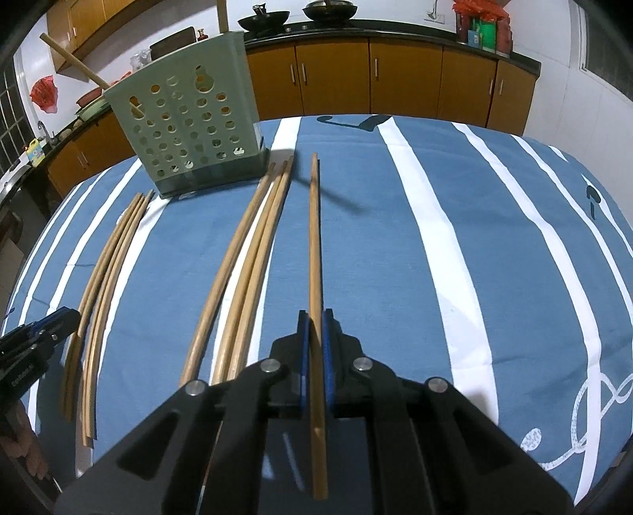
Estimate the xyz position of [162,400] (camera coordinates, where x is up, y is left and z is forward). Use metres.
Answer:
(-0.086, 0.093, 0.107)

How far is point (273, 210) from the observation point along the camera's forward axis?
0.610 ft

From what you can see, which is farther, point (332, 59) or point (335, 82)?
point (335, 82)

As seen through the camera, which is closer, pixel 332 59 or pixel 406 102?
pixel 332 59

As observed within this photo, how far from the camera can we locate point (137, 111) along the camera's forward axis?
0.473 ft

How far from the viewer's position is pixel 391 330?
12.6 cm

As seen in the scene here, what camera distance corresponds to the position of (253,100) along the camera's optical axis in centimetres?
18.7

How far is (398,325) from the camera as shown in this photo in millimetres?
127

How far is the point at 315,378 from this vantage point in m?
0.11

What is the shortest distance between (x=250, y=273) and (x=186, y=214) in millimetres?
109

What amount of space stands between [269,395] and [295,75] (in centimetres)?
141.1

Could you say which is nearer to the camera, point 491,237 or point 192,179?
point 491,237

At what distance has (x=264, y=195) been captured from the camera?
207 millimetres

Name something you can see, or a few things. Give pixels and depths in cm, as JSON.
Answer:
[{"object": "single chopstick", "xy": [314, 237], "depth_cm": 16.9}, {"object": "holder", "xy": [190, 118], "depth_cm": 16.7}, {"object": "tabletop", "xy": [395, 258], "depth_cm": 15.6}]

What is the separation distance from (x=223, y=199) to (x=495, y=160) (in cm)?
32.8

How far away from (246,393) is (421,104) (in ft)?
5.11

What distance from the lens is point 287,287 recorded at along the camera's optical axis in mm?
150

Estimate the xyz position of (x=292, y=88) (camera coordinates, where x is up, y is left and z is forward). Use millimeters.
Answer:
(931, 123, 1094)
